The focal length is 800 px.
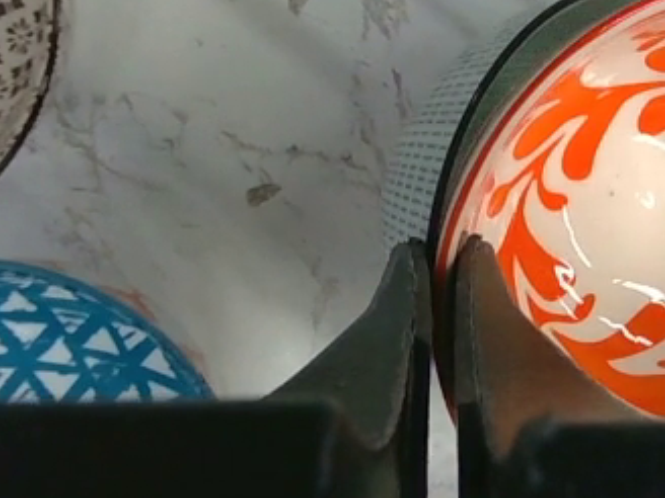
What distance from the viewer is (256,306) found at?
252 mm

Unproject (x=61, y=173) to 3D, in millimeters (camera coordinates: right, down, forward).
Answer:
(-78, -23, 245)

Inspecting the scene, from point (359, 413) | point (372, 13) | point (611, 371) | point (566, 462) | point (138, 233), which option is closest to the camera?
point (566, 462)

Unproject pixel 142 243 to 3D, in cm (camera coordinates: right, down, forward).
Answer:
(-5.5, -0.2, 24.9)

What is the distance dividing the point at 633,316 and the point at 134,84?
153 mm

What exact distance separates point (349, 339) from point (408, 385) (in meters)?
0.015

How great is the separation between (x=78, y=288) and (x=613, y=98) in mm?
128

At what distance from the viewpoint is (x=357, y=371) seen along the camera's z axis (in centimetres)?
8.8

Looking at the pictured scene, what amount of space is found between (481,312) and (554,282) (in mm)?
79

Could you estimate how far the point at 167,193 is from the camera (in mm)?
245

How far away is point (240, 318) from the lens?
254 mm

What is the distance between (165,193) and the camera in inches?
9.63

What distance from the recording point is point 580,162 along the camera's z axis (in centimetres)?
17.0

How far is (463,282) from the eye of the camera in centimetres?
11.8

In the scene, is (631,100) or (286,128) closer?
(631,100)

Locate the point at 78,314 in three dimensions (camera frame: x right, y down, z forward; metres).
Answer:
(-0.057, 0.014, 0.196)

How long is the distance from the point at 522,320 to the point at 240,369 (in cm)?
16.7

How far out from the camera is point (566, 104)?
6.28 inches

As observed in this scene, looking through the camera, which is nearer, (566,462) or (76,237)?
(566,462)

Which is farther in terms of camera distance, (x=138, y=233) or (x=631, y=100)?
(x=138, y=233)

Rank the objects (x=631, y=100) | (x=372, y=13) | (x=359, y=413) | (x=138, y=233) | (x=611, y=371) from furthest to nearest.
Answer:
(x=138, y=233) → (x=372, y=13) → (x=611, y=371) → (x=631, y=100) → (x=359, y=413)

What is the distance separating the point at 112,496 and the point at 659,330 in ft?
0.555

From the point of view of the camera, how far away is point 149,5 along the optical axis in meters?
0.230
